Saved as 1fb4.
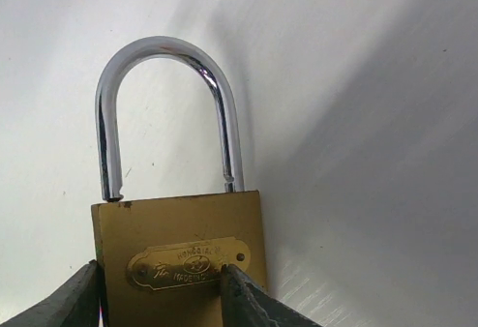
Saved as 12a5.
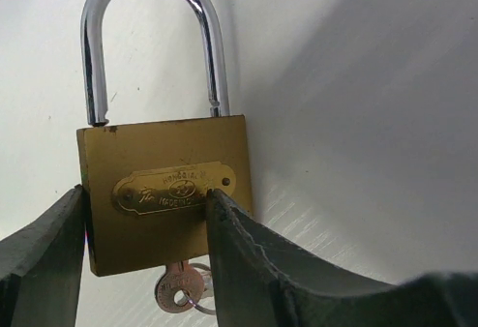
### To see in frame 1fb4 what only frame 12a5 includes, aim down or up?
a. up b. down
b

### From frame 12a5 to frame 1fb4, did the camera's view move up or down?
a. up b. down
a

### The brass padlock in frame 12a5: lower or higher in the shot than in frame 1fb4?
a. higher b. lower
a

